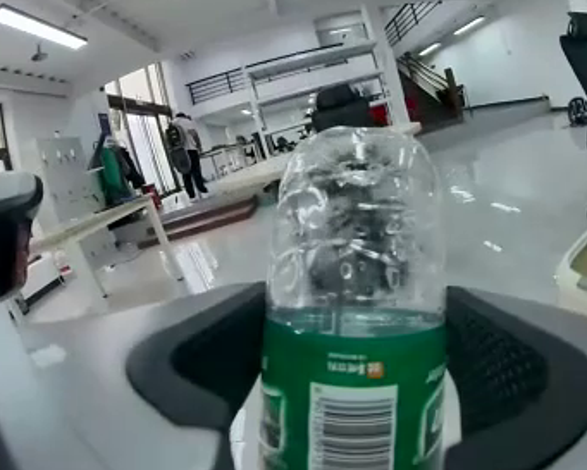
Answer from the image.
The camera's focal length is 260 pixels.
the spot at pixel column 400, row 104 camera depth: 3.38 m
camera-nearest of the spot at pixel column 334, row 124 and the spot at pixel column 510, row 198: the spot at pixel column 510, row 198
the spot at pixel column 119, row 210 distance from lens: 1.71 m
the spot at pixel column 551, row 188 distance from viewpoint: 1.29 m
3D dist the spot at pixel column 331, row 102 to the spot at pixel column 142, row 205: 1.72 m
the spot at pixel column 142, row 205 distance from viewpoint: 1.98 m
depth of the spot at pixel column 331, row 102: 1.94 m
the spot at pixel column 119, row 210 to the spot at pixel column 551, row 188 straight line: 3.06 m
